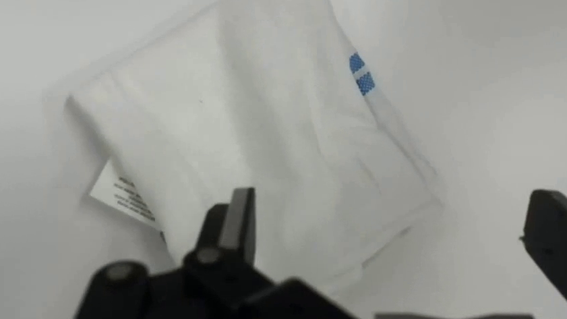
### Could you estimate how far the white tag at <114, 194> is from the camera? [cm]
About 29.2 centimetres

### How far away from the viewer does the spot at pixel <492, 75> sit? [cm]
About 34.4 centimetres

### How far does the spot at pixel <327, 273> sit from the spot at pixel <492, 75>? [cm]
About 18.0 centimetres

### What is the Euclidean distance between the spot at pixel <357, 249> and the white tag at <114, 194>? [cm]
About 15.4 centimetres

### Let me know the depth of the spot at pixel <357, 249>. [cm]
About 32.0 centimetres

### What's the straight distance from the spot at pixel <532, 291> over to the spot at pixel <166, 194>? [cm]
About 25.9 centimetres

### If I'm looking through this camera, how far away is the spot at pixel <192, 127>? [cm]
About 30.2 centimetres

